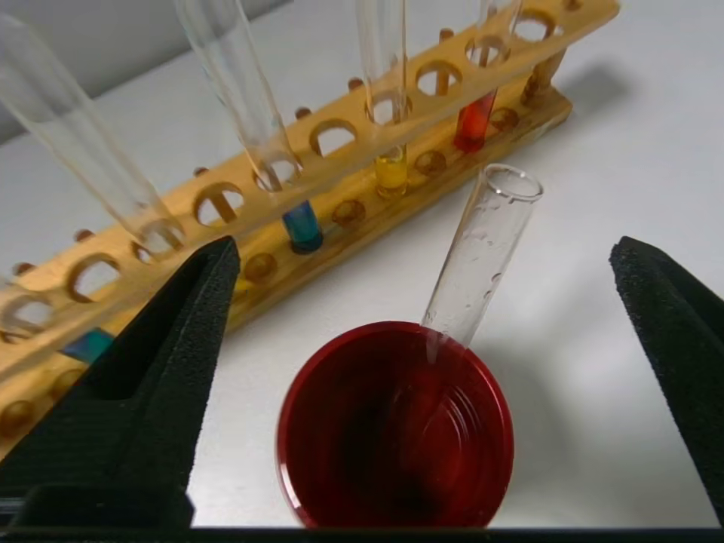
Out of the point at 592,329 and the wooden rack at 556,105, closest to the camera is the point at 592,329.
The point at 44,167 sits thirty-five centimetres from the camera.
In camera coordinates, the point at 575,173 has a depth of thirty centimetres.
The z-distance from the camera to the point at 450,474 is twenty centimetres.
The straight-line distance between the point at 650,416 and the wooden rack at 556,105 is nineteen centimetres.
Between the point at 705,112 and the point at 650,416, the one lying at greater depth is the point at 705,112.
